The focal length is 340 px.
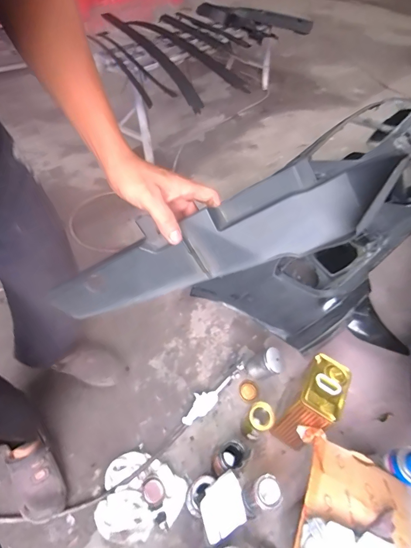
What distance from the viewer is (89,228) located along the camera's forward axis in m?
1.70

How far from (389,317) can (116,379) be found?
1.13m

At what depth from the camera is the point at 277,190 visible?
0.40 metres

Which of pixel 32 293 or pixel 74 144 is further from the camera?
pixel 74 144

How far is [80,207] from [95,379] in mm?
962

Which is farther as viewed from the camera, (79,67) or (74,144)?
(74,144)

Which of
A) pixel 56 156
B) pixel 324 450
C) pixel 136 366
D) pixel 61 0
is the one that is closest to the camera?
pixel 61 0

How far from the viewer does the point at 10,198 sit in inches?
19.86

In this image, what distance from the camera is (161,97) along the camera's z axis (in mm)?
2235

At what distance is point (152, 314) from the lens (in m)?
1.25

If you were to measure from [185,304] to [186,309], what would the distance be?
0.02 m

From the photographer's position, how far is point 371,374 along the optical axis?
3.965 ft

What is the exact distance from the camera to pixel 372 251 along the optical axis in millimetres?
1120

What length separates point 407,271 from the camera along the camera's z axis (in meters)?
1.42

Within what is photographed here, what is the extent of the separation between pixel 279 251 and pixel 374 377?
3.279 ft

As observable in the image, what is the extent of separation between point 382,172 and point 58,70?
37.1 cm

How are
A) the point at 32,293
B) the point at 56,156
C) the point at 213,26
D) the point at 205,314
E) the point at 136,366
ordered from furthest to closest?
the point at 213,26 → the point at 56,156 → the point at 205,314 → the point at 136,366 → the point at 32,293

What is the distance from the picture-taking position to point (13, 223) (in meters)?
0.54

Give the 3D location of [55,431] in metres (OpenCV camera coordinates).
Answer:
(-0.434, 0.449, 1.005)

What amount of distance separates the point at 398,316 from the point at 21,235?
56.05 inches

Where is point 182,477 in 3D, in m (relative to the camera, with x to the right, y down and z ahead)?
(-0.064, 0.544, 0.957)

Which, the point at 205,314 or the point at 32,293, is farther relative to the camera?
the point at 205,314

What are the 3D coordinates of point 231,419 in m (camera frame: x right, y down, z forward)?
(0.077, 0.434, 1.066)
